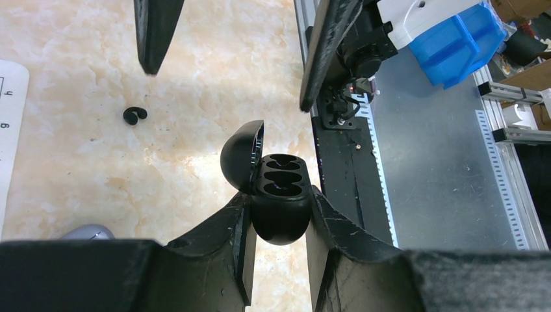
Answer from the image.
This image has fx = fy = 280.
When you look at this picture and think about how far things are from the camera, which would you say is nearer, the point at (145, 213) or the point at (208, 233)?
Checking the point at (145, 213) against the point at (208, 233), the one with less depth is the point at (208, 233).
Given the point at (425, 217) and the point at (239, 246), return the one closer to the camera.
The point at (425, 217) and the point at (239, 246) differ in depth, and the closer of them is the point at (239, 246).
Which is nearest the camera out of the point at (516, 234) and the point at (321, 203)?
In this photo, of the point at (516, 234) and the point at (321, 203), the one closer to the camera is the point at (321, 203).
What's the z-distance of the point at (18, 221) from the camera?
As far as I can tell, the point at (18, 221) is 27.5 cm from the camera.
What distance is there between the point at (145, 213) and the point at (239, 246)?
The distance from the point at (145, 213) to the point at (239, 246) is 28.5 cm.
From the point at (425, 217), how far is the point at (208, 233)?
The distance separating the point at (425, 217) and the point at (208, 233) is roughly 51.8 cm.
